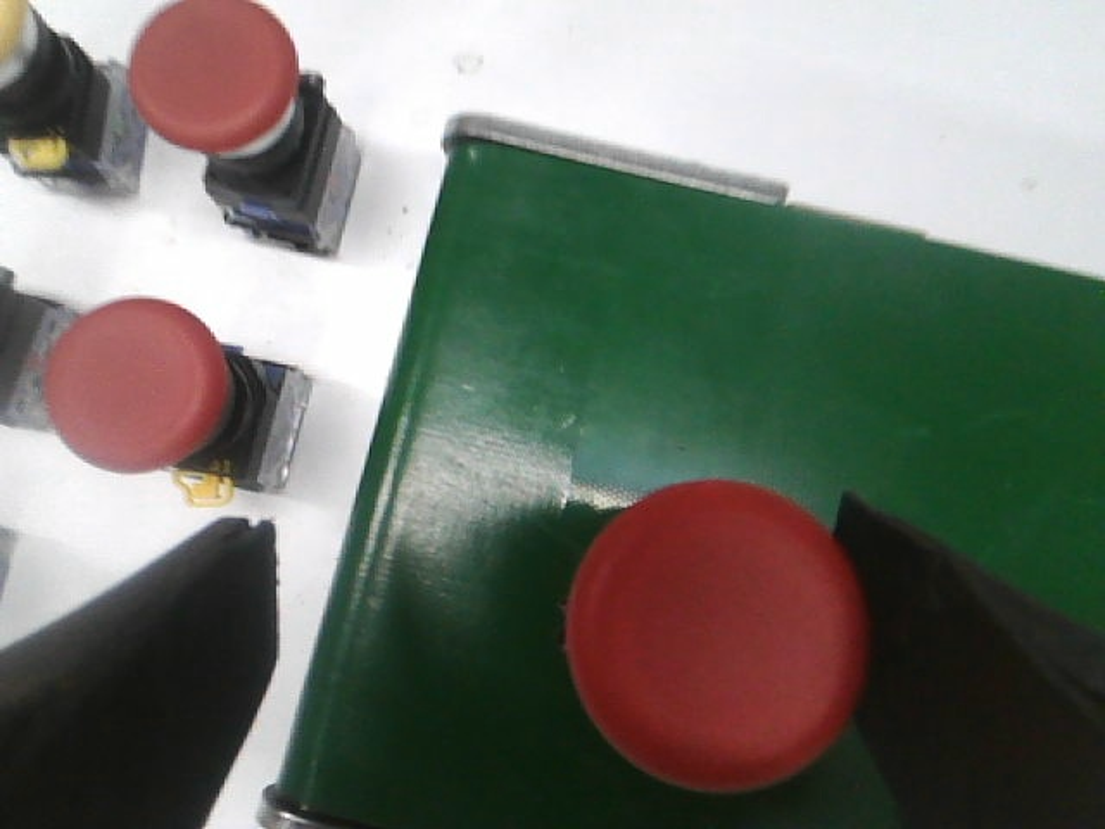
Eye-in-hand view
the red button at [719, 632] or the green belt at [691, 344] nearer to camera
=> red button
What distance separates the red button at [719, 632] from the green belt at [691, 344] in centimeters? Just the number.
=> 10
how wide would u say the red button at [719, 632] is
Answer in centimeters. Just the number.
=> 4
